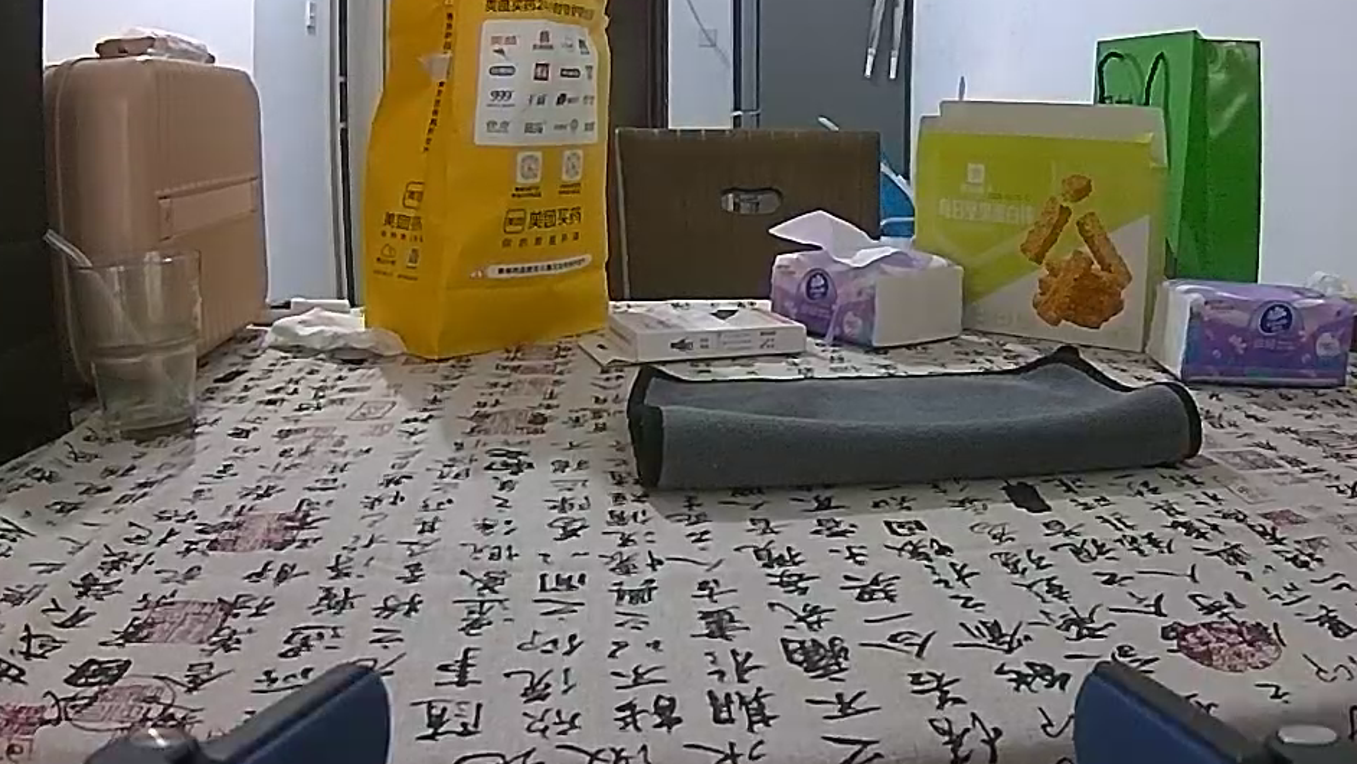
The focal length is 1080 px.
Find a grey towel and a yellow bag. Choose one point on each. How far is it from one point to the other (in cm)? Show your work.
Grey towel: pixel (1056, 414), depth ≈ 52.4 cm
Yellow bag: pixel (489, 127), depth ≈ 73.9 cm
Gap in the image plane ≈ 39.5 cm
Depth gap = 73.9 - 52.4 = 21.5 cm
Total distance = √(gap in the image plane² + depth gap²) = √(39.5² + 21.5²) = 45.0 cm
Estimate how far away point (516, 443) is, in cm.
56.7
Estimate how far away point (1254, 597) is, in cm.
37.5
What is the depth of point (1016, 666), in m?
0.330
